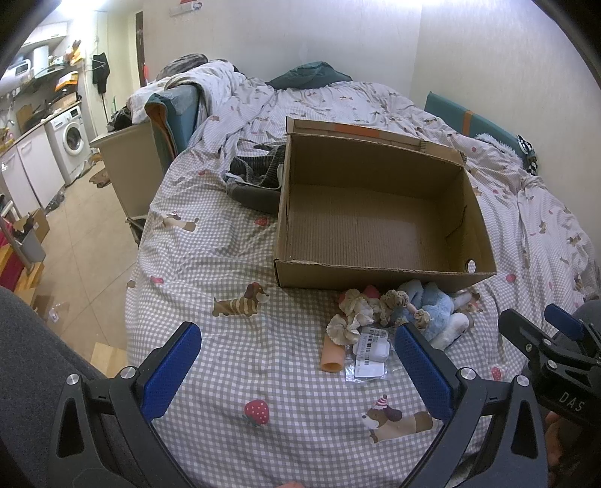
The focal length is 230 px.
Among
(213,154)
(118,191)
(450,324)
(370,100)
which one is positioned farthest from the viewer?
(370,100)

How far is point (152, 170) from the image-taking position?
1.775 feet

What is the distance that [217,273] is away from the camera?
265mm

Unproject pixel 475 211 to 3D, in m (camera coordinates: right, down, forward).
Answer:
(0.202, -0.050, 0.203)

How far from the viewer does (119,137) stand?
45.5 cm

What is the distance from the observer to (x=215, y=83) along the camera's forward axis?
1.572 ft

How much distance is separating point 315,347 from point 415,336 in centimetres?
13.6

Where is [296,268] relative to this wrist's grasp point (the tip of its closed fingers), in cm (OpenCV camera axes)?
(-0.1, -2.4, 5.8)

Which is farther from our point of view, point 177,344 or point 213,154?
point 213,154

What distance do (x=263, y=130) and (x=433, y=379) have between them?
0.631 meters

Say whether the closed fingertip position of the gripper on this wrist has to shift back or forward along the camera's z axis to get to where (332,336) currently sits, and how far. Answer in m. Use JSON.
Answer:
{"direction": "forward", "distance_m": 0.073}

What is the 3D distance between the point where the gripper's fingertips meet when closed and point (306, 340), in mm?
97

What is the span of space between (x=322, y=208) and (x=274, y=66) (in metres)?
1.525

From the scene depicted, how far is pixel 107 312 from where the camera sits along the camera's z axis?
0.730 metres

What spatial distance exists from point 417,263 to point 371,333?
11.5 cm

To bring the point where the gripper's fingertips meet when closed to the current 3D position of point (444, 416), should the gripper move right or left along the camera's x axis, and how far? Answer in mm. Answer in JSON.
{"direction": "right", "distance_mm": 50}

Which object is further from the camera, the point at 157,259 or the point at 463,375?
the point at 157,259

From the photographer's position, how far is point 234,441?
0.138 metres

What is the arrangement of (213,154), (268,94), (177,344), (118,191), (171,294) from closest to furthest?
(177,344)
(171,294)
(213,154)
(118,191)
(268,94)

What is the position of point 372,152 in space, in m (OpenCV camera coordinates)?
(0.089, -0.123, 0.246)

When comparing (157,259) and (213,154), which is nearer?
(157,259)

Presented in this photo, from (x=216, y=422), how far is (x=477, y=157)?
108.4 cm

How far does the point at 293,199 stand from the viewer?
0.293 m

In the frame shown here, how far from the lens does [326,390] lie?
0.606ft

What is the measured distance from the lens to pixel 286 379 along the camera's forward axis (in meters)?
0.195

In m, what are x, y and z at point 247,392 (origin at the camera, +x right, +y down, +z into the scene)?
(-0.046, 0.124, 0.179)

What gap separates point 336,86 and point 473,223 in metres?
1.363
